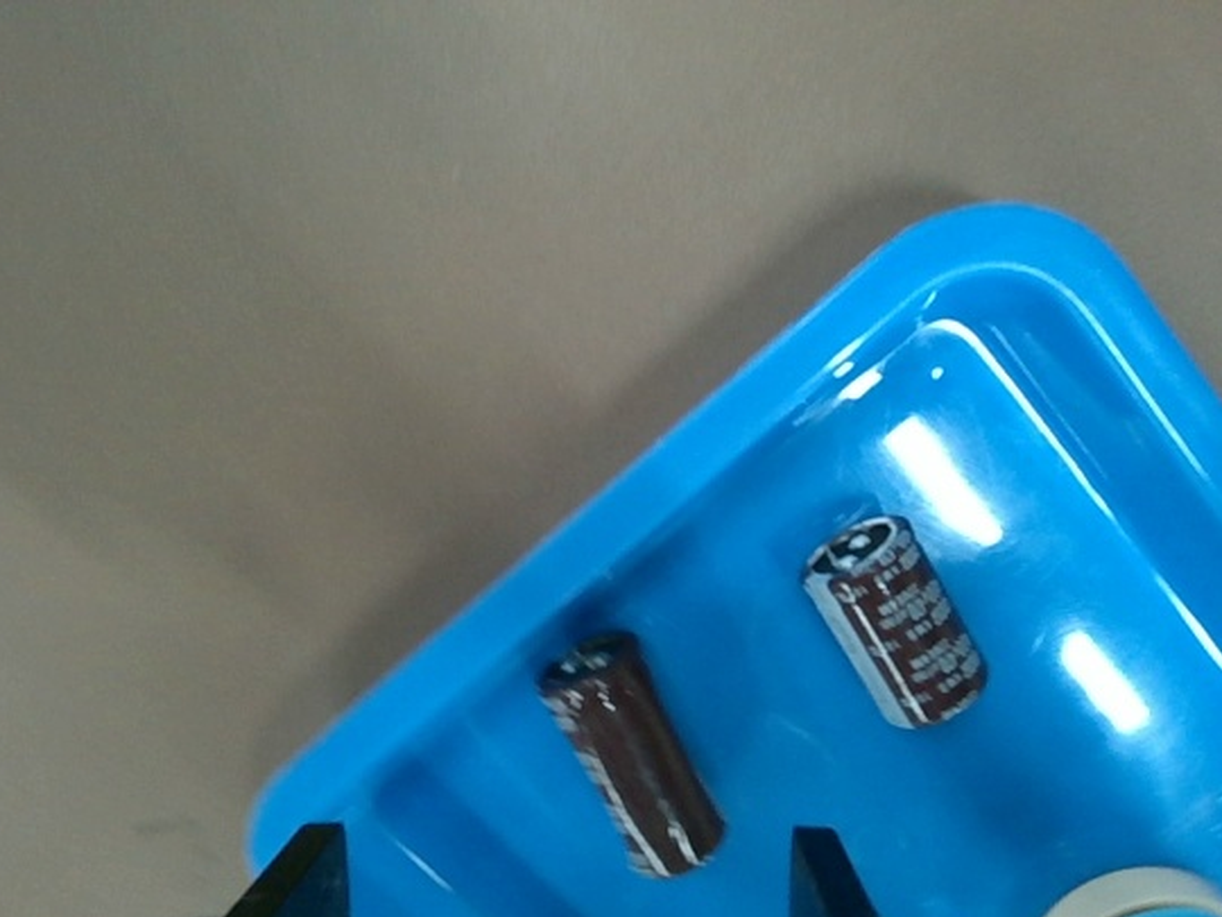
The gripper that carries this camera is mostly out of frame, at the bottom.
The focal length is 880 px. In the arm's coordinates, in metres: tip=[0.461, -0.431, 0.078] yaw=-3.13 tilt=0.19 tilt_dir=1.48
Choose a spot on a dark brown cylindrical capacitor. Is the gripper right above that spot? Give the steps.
Dark brown cylindrical capacitor: at (598, 689)
Where the gripper would land: (585, 741)
Error right in the image ≈ 0.004 m
Error up in the image ≈ 0.014 m
Image right, in the arm's axes = (cos(yaw), sin(yaw)) = (cos(-3.13), sin(-3.13)) = (-1.000, -0.012)
Image up, in the arm's axes = (-sin(yaw), cos(yaw)) = (0.012, -1.000)
Move = error right × image right + error up × image up = 0.004 × (-1.000, -0.012) + 0.014 × (0.012, -1.000) = (-0.004, -0.014) m
Target = tip + move = (0.461, -0.431) + (-0.004, -0.014) = (0.457, -0.445) m
Length of the move = √((-0.004)² + (-0.014)²) = 0.015 m
Lined up (within 0.02 m)? 0.015 < 0.02, so yes
